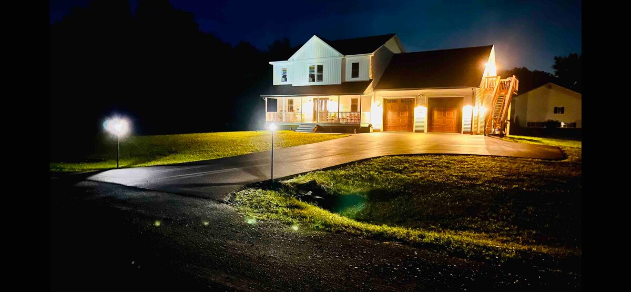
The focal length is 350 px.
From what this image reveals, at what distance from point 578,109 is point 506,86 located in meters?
21.3

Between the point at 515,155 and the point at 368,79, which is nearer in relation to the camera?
the point at 515,155

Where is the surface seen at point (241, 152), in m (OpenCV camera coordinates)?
(-3.42, 0.29, 16.34)

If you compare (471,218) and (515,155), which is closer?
(471,218)

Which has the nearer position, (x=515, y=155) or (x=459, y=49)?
(x=515, y=155)

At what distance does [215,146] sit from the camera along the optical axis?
18.6 m

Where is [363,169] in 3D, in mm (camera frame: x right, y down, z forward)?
(1594, 766, 11703)

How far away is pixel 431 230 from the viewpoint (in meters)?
7.39

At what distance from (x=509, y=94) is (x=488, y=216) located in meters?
20.9

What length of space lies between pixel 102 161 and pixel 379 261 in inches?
567

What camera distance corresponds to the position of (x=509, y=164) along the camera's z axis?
12188 mm

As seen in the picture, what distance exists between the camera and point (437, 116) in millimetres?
25875

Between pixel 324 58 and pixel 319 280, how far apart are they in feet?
88.6

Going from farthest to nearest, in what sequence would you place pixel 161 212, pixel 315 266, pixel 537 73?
pixel 537 73, pixel 161 212, pixel 315 266

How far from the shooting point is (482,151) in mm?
15094

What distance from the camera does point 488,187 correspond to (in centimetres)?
953

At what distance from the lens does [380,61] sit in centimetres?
2902

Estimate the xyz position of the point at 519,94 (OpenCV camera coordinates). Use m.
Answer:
(26.24, -6.64, 45.50)

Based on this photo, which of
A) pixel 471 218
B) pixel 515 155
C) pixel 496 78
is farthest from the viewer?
pixel 496 78

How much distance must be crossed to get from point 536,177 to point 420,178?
3.36 metres

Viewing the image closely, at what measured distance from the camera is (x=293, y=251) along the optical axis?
4645 millimetres

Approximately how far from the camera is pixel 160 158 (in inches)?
614

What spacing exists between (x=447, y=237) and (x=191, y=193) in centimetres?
545
